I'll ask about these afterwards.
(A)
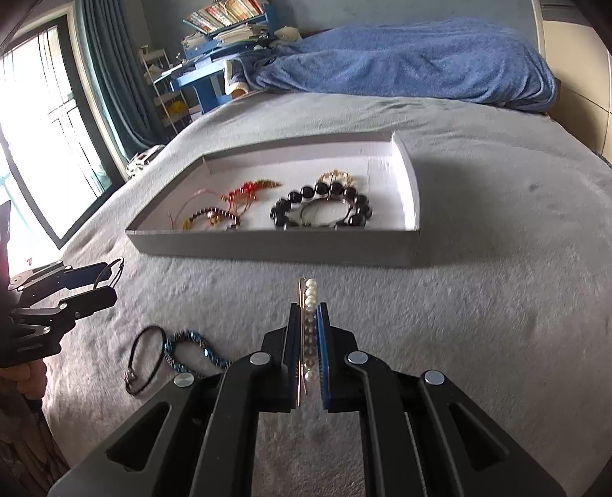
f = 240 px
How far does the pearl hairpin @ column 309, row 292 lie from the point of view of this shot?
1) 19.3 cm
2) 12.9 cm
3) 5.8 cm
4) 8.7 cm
2
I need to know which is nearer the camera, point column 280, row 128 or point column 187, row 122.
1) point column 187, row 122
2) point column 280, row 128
2
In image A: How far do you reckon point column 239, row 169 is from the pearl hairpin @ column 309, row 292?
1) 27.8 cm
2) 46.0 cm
1
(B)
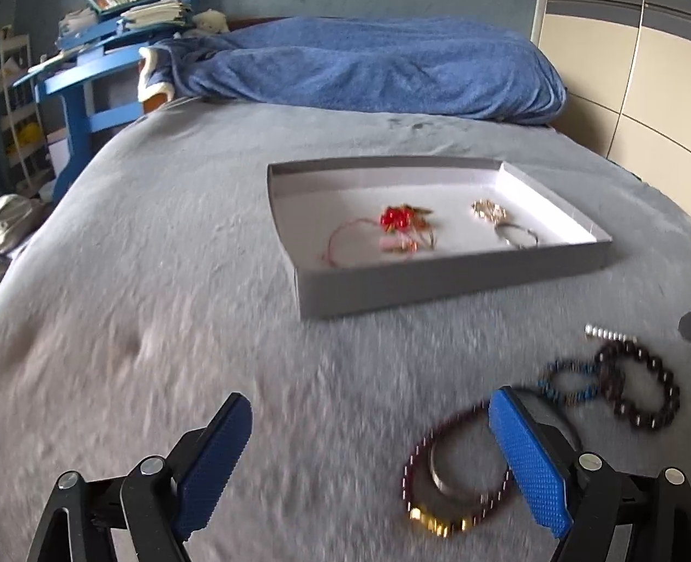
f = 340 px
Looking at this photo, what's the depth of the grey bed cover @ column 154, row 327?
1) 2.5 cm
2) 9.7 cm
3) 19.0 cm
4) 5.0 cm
3
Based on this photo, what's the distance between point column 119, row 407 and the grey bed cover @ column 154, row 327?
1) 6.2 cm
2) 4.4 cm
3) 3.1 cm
1
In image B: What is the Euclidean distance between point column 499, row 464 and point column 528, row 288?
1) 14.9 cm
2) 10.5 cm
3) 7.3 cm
1
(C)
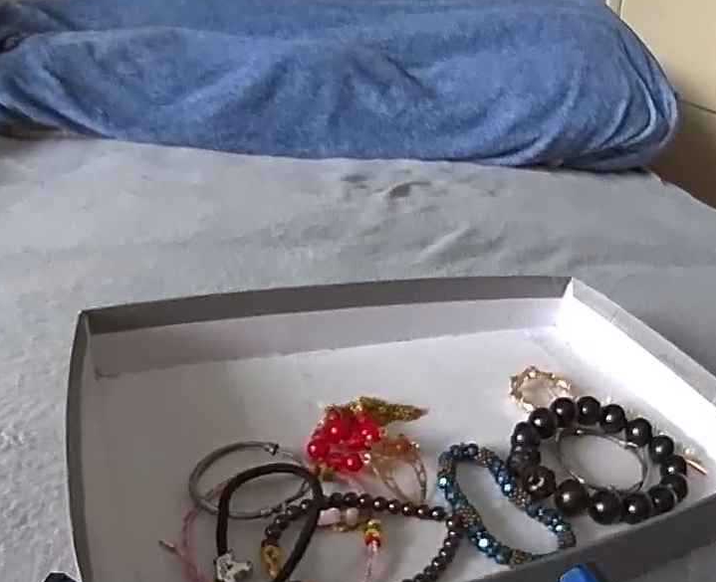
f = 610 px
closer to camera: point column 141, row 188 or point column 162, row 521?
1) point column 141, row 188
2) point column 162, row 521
2
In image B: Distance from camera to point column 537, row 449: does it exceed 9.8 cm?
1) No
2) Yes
1
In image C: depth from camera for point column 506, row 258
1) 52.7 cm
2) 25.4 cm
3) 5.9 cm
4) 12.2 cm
1
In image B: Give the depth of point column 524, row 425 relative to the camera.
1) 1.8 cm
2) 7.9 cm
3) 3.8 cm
2
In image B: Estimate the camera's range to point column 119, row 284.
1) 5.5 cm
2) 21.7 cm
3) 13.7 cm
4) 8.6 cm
2
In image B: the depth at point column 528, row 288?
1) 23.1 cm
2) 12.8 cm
1
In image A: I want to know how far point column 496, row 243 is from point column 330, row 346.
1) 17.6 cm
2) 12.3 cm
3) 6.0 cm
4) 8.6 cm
1
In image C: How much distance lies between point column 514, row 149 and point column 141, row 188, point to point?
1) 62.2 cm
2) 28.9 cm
1
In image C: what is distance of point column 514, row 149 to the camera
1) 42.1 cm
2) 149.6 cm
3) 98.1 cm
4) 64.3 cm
3
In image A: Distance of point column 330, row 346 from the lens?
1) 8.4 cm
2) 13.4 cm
1
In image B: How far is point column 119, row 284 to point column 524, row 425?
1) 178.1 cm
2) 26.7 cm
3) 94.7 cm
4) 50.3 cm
2
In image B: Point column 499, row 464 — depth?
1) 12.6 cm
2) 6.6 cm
1
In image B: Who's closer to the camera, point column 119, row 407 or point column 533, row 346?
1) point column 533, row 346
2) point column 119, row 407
2
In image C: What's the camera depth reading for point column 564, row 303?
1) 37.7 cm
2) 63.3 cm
1
